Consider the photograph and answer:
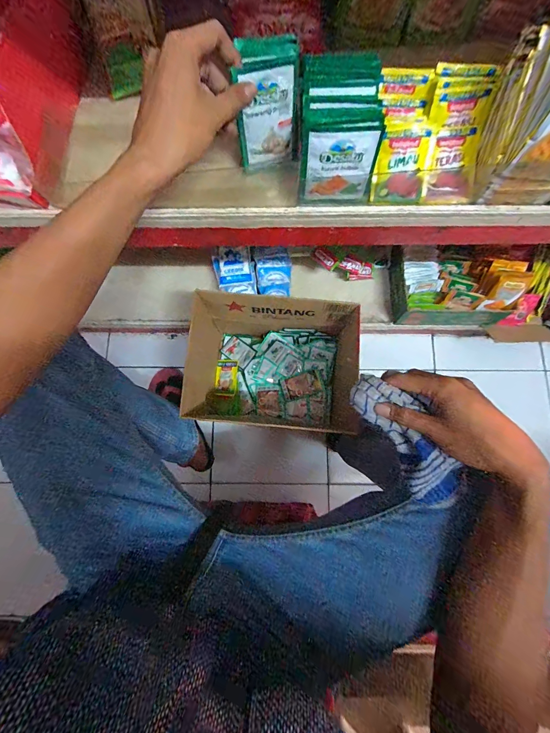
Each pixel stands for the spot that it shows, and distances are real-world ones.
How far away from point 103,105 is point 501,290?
80.2 centimetres

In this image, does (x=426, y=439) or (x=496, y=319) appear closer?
(x=426, y=439)

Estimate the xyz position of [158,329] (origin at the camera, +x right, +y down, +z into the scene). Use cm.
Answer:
(-31.8, -10.1, 84.5)

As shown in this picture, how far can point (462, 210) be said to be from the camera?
1.268ft

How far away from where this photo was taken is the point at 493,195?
36.7 cm

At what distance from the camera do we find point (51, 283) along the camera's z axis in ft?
0.844

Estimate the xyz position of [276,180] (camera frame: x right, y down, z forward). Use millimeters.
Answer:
(2, -244, 404)

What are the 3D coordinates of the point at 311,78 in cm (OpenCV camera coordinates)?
(3.8, -30.4, 32.6)

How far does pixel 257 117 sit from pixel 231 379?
0.569m

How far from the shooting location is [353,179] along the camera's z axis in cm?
34.5

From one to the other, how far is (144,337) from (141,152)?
65.1 centimetres

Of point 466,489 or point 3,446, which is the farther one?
point 3,446

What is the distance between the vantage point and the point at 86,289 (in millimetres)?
286

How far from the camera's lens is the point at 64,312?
11.05 inches

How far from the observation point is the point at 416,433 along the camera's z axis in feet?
1.073

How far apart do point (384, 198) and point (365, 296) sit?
42.6 centimetres

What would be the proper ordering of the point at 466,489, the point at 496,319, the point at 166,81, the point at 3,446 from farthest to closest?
1. the point at 496,319
2. the point at 3,446
3. the point at 466,489
4. the point at 166,81

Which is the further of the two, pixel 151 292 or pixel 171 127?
pixel 151 292

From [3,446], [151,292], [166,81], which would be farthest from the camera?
[151,292]

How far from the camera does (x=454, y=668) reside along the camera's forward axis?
299 mm

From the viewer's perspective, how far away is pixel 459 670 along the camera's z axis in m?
0.296

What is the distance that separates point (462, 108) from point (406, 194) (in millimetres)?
103

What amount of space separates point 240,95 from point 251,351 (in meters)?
0.548
